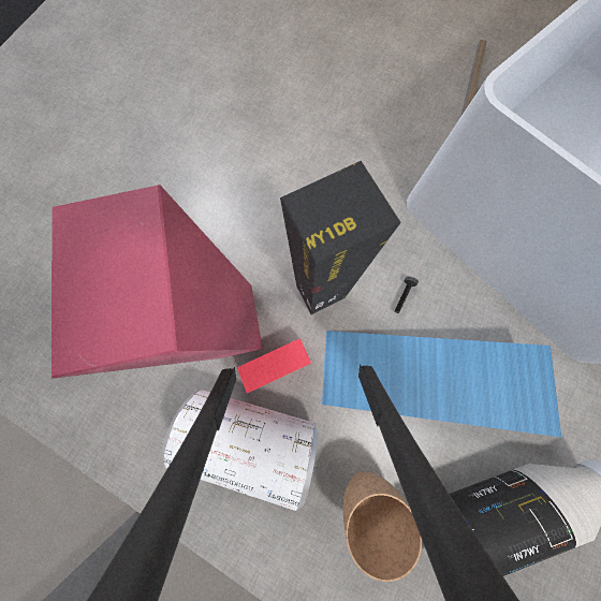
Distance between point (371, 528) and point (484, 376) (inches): 6.9
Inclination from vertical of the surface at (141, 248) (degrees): 90
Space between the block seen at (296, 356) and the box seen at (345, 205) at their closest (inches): 1.2
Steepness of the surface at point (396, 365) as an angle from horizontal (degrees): 11
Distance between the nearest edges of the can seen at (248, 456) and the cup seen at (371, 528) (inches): 1.4
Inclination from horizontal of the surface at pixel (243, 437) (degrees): 30
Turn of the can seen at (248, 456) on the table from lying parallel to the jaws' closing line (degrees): 16
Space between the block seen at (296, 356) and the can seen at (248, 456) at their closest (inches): 0.3
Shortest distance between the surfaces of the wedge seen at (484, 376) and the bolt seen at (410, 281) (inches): 1.0
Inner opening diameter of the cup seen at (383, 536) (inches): 2.1
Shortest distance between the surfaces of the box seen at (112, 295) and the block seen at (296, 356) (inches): 0.3
